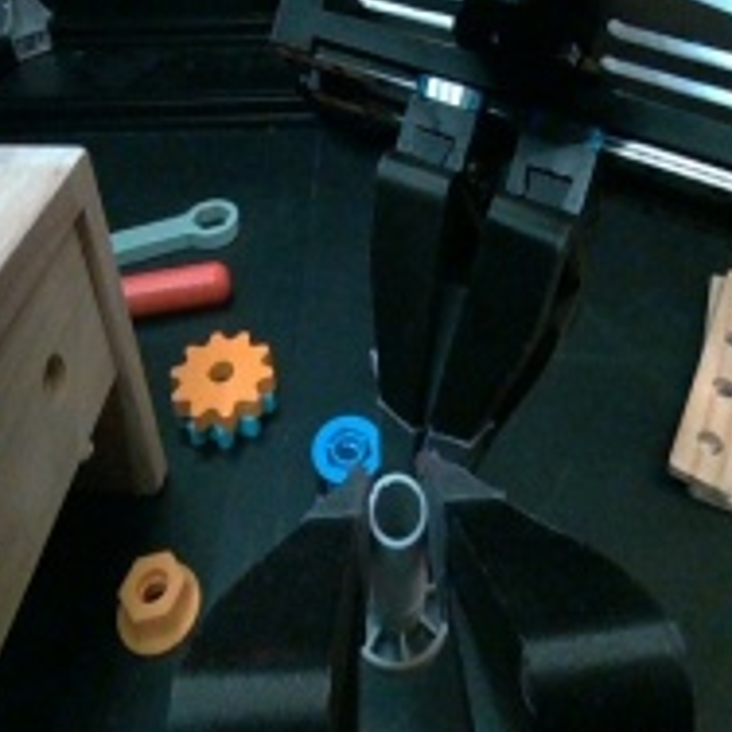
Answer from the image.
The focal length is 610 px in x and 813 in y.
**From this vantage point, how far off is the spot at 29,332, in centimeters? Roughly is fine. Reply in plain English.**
It's roughly 19 cm from the lens.

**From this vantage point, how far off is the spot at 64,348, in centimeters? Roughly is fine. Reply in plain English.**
It's roughly 22 cm from the lens.

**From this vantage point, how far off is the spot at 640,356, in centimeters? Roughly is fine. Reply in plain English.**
It's roughly 34 cm from the lens.

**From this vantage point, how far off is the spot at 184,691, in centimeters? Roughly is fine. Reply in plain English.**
It's roughly 7 cm from the lens.

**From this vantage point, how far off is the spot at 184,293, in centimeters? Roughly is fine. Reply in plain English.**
It's roughly 37 cm from the lens.

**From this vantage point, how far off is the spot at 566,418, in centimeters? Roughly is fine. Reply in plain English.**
It's roughly 31 cm from the lens.

